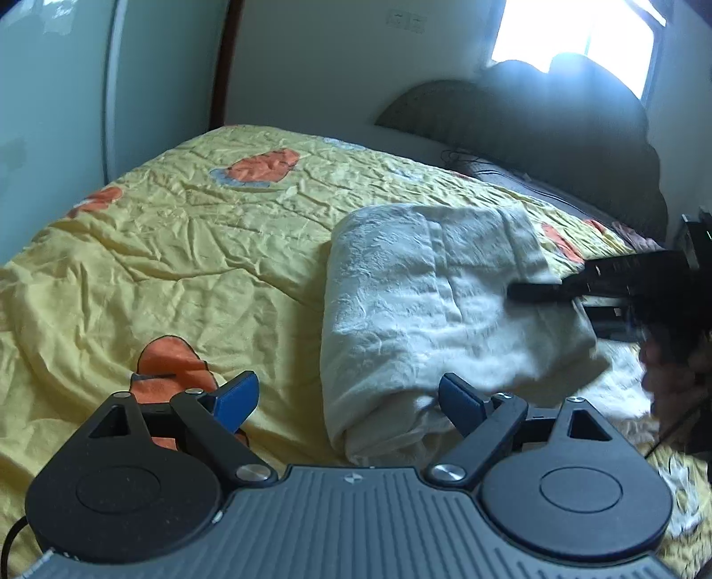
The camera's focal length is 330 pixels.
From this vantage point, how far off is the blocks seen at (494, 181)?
No blocks in view, so I can't say.
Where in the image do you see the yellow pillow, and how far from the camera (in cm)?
I can't tell, because I don't see any yellow pillow.
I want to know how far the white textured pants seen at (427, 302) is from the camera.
Depth: 20.0 centimeters.
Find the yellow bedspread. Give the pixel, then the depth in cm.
(177, 249), 27.2 centimeters
